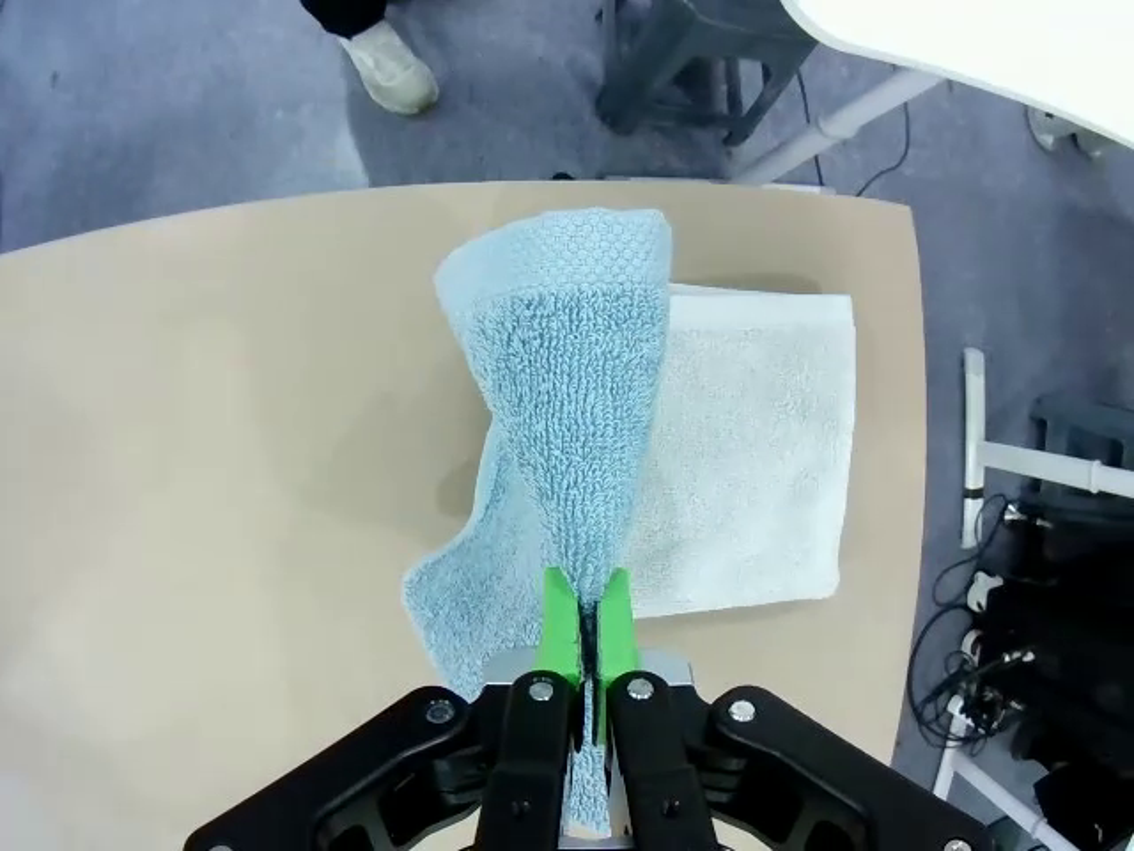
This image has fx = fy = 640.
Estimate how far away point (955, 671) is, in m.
1.443
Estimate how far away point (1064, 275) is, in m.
1.402
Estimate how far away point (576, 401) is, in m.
0.131
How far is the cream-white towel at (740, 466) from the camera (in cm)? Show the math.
True size: about 17.8 cm
Opposite edges: (727, 606), (757, 292)
Apparent size = sqrt((757 - 727)^2 + (606 - 292)^2) = 315 px
Depth = focal length * true size / apparent size = 640 * 17.8 / 315 = 36.2 cm
